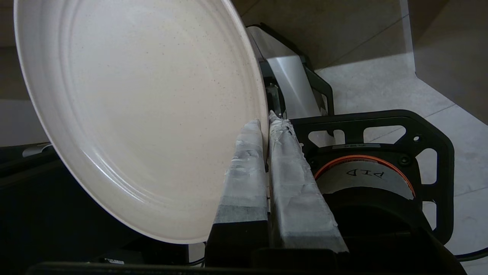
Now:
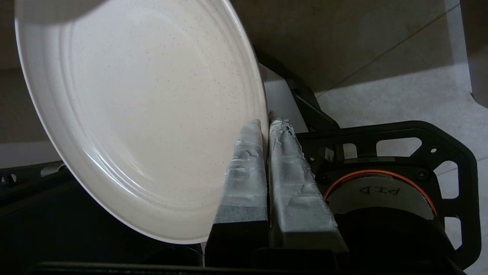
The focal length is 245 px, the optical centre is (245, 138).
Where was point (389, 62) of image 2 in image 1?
[365, 49]
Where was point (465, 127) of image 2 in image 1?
[412, 96]
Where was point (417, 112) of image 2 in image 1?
[383, 85]
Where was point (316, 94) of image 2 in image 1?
[315, 70]
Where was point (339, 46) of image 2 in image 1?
[332, 36]
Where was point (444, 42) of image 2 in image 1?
[401, 38]
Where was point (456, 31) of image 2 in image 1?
[408, 31]
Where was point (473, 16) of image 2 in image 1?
[414, 23]
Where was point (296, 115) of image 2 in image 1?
[305, 80]
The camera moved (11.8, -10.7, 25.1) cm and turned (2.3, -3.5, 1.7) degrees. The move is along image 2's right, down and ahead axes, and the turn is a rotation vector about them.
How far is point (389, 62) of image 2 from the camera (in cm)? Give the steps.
In image 1: (365, 49)
Lens distortion: small
Corrected for the turn = (365, 49) rotated by (-2.3, 3.5, -1.7) degrees = (380, 54)
Disparity in x = 380 - 389 = -9 px, too small to triangulate
Depth ≈ 57.2 cm
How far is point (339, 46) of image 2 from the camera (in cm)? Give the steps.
In image 1: (332, 36)
Lens distortion: small
Corrected for the turn = (332, 36) rotated by (-2.3, 3.5, -1.7) degrees = (345, 42)
Disparity in x = 345 - 339 = 6 px, too small to triangulate
Depth ≈ 60.2 cm
